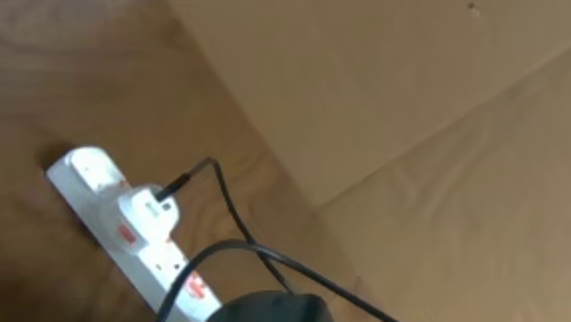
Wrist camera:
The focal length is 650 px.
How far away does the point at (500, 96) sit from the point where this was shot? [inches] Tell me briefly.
The point at (500, 96) has a depth from the camera of 34.3 in.
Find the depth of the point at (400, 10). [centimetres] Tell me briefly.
The point at (400, 10) lies at roughly 89.2 cm from the camera.
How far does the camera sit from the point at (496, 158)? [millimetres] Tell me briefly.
The distance between the lens and the point at (496, 158) is 892 mm.
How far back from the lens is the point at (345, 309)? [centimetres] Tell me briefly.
From the lens, the point at (345, 309) is about 91.2 cm away.
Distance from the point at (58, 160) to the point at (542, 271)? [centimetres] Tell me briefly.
The estimated distance from the point at (58, 160) to the point at (542, 271) is 66.9 cm.
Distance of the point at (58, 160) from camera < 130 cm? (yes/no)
yes
